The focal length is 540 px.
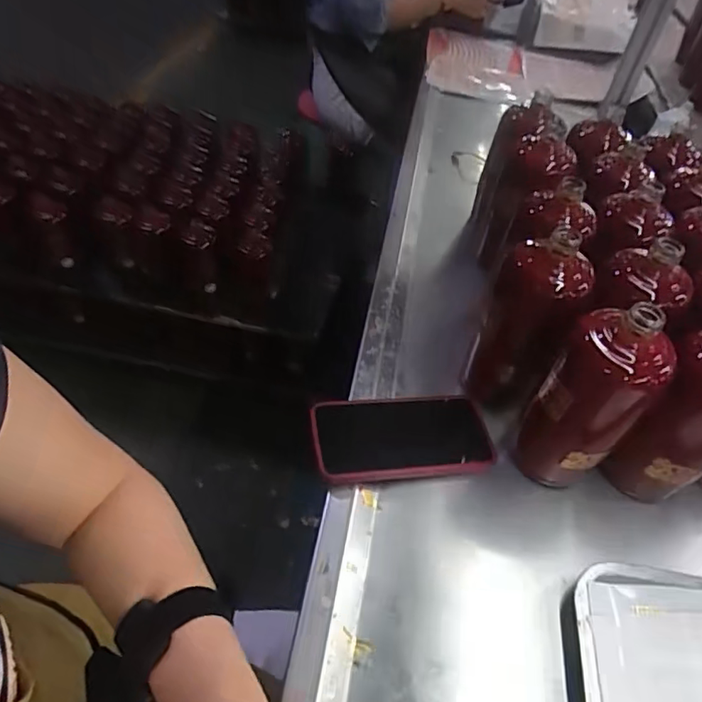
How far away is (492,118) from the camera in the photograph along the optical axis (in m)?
1.159

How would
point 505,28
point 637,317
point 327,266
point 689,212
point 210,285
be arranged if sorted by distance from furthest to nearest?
1. point 505,28
2. point 327,266
3. point 210,285
4. point 689,212
5. point 637,317

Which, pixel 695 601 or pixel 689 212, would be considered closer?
pixel 695 601

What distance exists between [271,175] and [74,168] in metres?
0.433

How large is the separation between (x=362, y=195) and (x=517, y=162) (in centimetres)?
80.3

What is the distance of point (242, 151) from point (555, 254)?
102.8 centimetres

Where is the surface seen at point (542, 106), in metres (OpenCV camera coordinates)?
(0.242, -0.308, 0.682)

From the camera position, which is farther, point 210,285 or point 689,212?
point 210,285

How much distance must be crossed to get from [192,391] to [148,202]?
1.423 feet

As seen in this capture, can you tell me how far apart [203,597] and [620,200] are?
0.542 meters

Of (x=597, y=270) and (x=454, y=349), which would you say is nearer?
(x=597, y=270)

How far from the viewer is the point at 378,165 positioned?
137.8 cm

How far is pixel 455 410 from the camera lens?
2.312 ft

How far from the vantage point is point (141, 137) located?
1.316 meters

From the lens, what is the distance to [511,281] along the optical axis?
19.27 inches

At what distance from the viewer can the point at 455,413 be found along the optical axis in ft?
2.316

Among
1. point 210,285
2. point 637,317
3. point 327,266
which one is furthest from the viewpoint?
point 327,266

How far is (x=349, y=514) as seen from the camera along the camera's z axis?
0.457 meters

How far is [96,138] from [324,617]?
51.55 inches

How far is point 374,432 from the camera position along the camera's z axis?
755 millimetres

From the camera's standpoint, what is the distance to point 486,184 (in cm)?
78.2

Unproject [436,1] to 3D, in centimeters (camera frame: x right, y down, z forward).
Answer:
(20.1, -82.0, 126.7)

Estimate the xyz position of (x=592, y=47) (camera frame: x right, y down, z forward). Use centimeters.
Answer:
(59.2, -74.3, 132.4)
